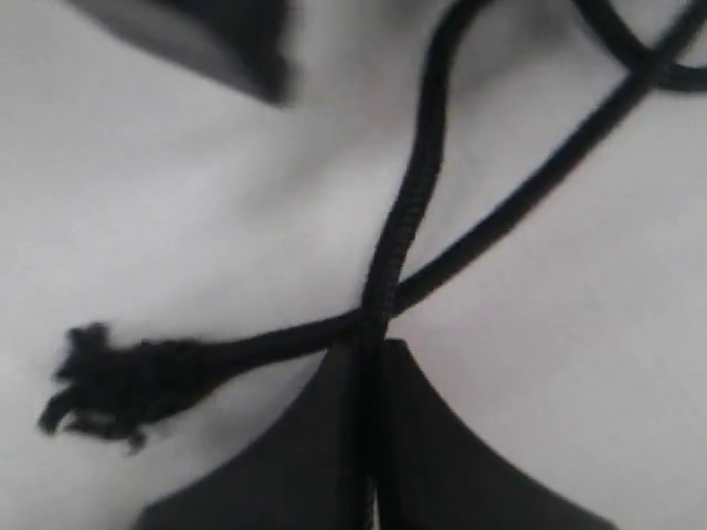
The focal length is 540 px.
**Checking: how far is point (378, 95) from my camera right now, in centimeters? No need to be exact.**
12 centimeters.

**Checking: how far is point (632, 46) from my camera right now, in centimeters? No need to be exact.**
13 centimeters.

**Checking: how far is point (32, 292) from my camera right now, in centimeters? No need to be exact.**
11 centimeters.

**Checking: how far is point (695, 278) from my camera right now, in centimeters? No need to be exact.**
13 centimeters.

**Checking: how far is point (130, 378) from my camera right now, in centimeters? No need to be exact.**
11 centimeters.

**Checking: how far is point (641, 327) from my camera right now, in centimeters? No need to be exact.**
13 centimeters.

